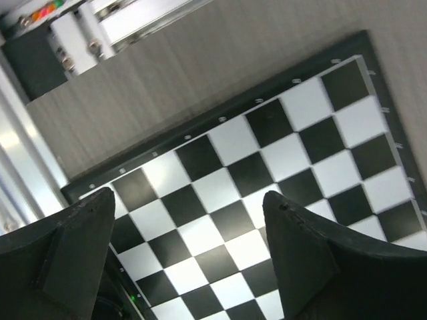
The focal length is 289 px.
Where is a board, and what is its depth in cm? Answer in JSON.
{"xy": [303, 153], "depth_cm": 23.3}
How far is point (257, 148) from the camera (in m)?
0.234
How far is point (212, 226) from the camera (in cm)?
25.3
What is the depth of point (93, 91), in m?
0.248
